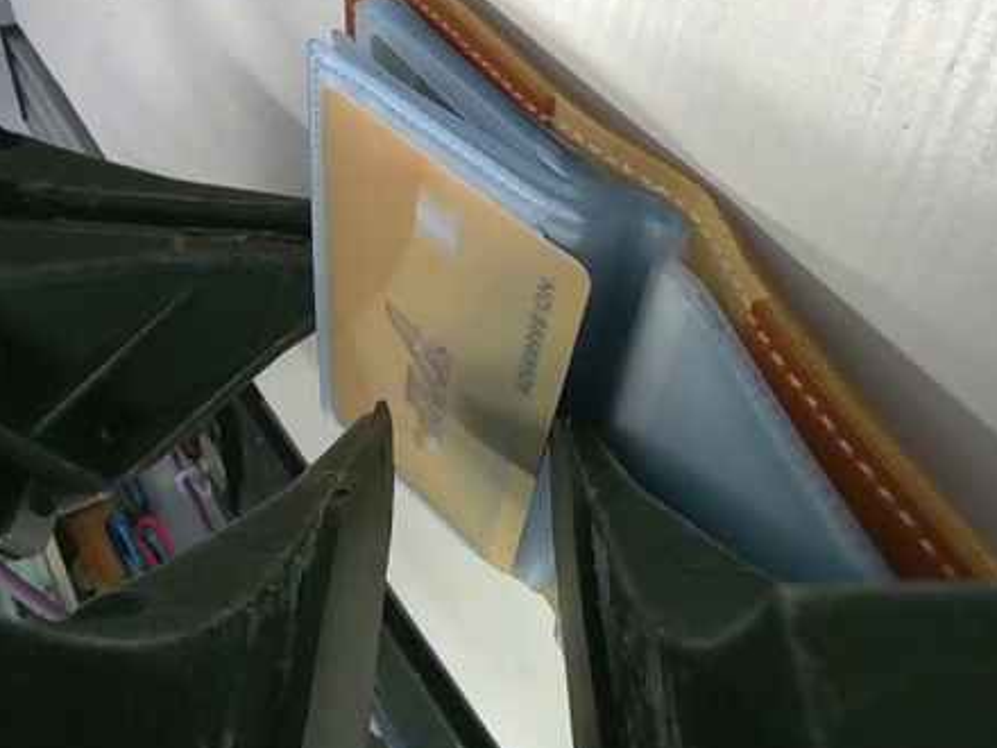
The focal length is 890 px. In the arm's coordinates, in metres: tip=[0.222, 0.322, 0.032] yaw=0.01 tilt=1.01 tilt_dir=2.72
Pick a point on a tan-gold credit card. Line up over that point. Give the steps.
Tan-gold credit card: pixel (452, 316)
Spot straight below the gripper: (476, 430)
Offset right in the picture ≈ -0.002 m
Offset up in the picture ≈ 0.022 m
Picture right, in the arm's axes = (cos(yaw), sin(yaw)) = (cos(0.01), sin(0.01)) = (1.000, 0.010)
Picture up, in the arm's axes = (-sin(yaw), cos(yaw)) = (-0.010, 1.000)
Move = offset right × picture right + offset up × picture up = -0.002 × (1.000, 0.010) + 0.022 × (-0.010, 1.000) = (-0.002, 0.022) m
New position = tip + move = (0.222, 0.322) + (-0.002, 0.022) = (0.220, 0.344) m
Distance to move = √((-0.002)² + 0.022²) = 0.022 m
Lined up before moving (within 0.02 m)? 0.022 ≥ 0.02, so no
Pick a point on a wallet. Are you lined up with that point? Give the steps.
Wallet: pixel (699, 377)
Spot straight below the gripper: (476, 430)
Offset right in the picture ≈ 0.041 m
Offset up in the picture ≈ 0.030 m
Picture right, in the arm's axes = (cos(yaw), sin(yaw)) = (cos(0.01), sin(0.01)) = (1.000, 0.010)
Picture up, in the arm's axes = (-sin(yaw), cos(yaw)) = (-0.010, 1.000)
Move = offset right × picture right + offset up × picture up = 0.041 × (1.000, 0.010) + 0.030 × (-0.010, 1.000) = (0.041, 0.030) m
New position = tip + move = (0.222, 0.322) + (0.041, 0.030) = (0.263, 0.352) m
Distance to move = √(0.041² + 0.030²) = 0.051 m
Lined up (within 0.02 m)? 0.051 ≥ 0.02, so no
